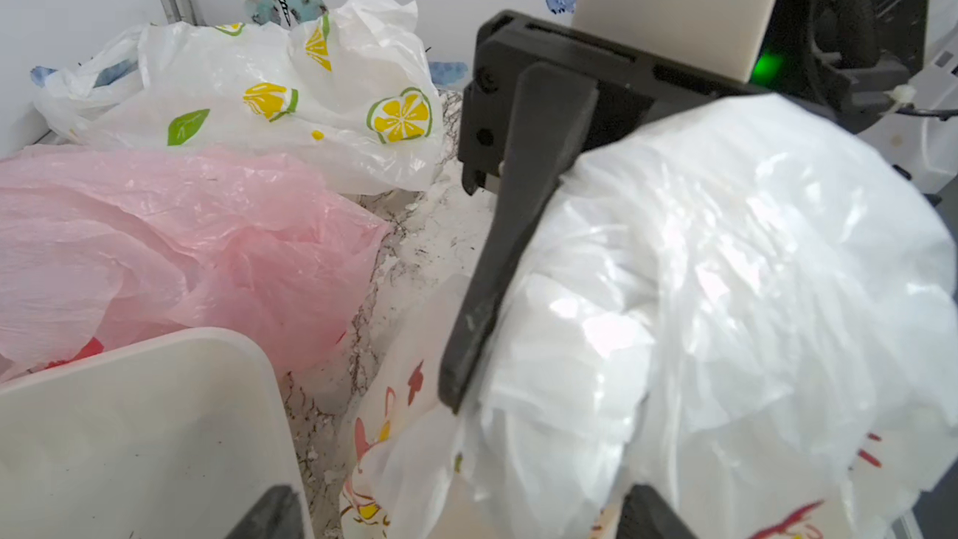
Operator: fingertips to the pink plastic bag at <124, 246> under 400 millimeters?
a: No
b: Yes
Robot: b
